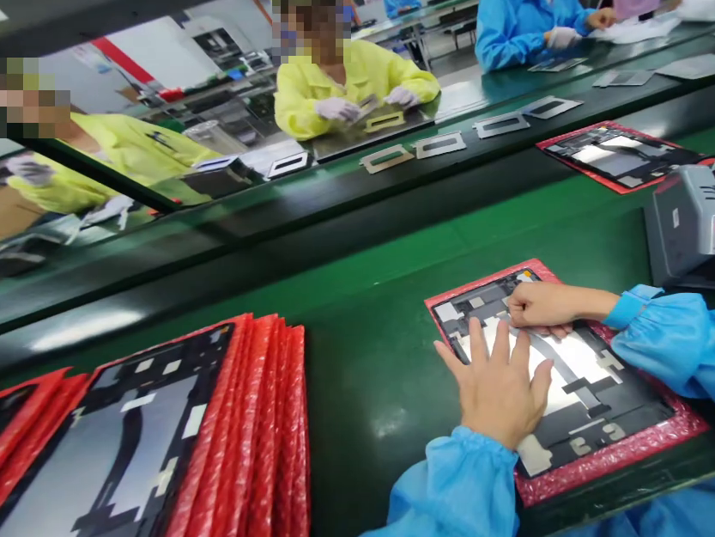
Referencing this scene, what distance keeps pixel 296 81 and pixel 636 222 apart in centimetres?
117.9

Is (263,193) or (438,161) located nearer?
(438,161)

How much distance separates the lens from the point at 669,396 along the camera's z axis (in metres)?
0.180

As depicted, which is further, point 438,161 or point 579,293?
point 438,161

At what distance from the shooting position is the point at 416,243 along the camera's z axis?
51.4cm

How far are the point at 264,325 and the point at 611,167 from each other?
2.185ft

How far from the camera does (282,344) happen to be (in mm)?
423

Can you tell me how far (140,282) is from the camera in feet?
2.911

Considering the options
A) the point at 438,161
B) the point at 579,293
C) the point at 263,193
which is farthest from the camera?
the point at 263,193

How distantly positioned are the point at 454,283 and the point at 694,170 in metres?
0.348

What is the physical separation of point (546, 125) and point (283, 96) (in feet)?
2.928

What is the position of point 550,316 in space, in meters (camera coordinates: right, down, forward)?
(0.183, 0.064, 0.220)

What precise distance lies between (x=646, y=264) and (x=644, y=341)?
0.195 metres

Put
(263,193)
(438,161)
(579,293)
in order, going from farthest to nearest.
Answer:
(263,193) → (438,161) → (579,293)

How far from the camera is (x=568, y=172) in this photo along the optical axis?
415mm

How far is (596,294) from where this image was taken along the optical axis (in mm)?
205

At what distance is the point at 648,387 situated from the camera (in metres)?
0.192

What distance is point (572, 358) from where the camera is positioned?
0.243 m

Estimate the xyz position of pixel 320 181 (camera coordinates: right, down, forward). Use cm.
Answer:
(-10.0, -34.6, 88.8)

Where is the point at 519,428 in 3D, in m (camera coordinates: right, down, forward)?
(0.142, 0.195, 0.217)

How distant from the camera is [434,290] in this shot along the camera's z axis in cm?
40.8

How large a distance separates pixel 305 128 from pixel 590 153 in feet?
2.856
